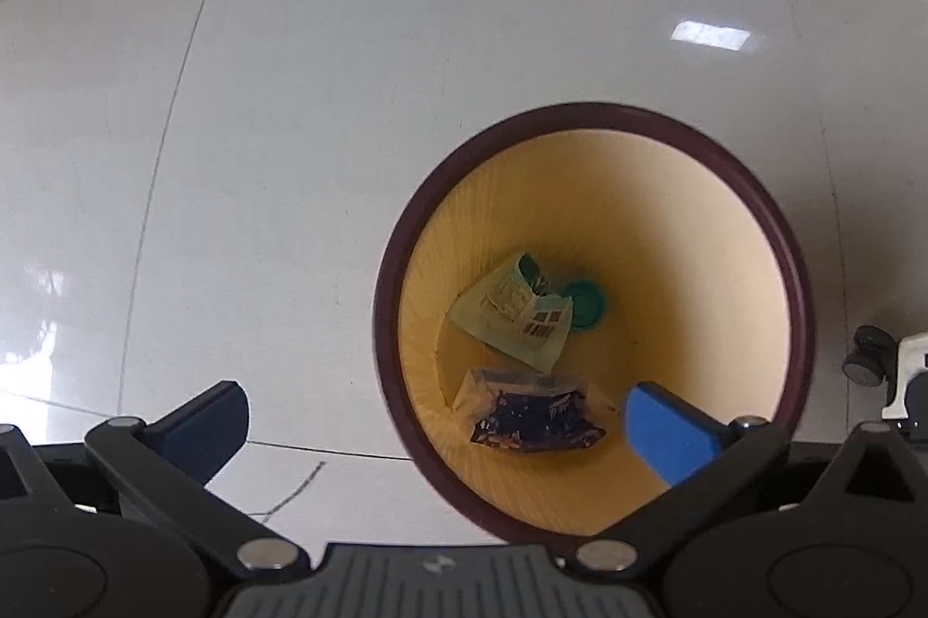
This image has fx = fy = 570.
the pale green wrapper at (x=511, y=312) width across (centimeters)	9.5
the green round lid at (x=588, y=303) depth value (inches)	20.5
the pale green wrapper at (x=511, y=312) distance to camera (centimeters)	49.2
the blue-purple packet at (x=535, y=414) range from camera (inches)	18.4
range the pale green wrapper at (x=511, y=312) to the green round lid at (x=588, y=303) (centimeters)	8.1
